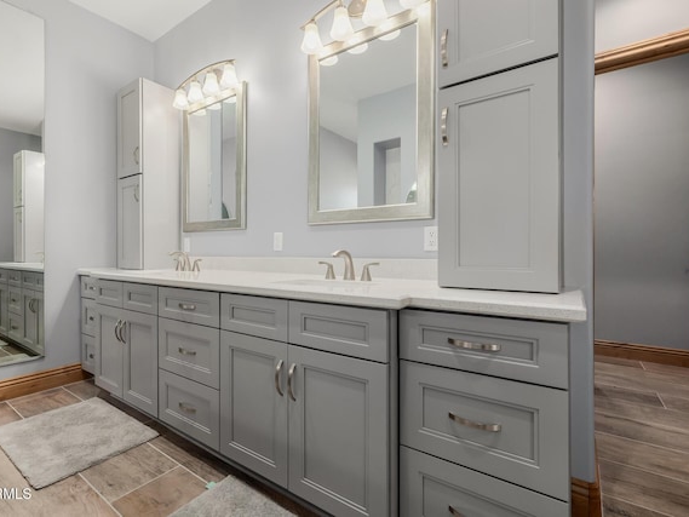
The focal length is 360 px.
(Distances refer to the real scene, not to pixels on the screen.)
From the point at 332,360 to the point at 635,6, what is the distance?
300 centimetres

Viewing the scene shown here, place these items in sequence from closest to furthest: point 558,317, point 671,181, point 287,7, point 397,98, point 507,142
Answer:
point 558,317, point 507,142, point 397,98, point 287,7, point 671,181

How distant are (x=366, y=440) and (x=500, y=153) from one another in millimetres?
1039

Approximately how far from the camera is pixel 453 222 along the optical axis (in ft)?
4.39

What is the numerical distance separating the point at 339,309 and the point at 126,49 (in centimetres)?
316

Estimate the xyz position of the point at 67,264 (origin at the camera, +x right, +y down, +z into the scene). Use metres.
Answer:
(-2.08, 0.05, 2.65)

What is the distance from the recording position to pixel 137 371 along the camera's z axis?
6.58ft

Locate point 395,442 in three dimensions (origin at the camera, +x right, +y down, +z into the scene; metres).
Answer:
(0.16, 0.57, 1.13)

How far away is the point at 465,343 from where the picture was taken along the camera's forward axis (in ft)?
3.41

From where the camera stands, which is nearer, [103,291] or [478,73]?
[478,73]

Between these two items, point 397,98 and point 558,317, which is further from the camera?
point 397,98

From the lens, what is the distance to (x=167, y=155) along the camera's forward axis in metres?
2.83

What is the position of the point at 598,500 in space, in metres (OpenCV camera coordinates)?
(0.92, 0.88, 1.35)

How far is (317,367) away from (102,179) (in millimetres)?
2632

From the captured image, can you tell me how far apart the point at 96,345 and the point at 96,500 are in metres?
1.23

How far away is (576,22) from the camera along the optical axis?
136 cm

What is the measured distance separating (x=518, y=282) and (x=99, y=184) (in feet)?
10.1

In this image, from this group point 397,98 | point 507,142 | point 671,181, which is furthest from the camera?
point 671,181

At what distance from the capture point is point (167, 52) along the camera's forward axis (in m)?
3.01

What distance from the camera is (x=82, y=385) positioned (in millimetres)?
2621

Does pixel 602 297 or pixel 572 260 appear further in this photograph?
pixel 602 297

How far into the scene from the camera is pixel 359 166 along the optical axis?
6.27 feet

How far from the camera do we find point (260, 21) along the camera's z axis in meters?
2.33
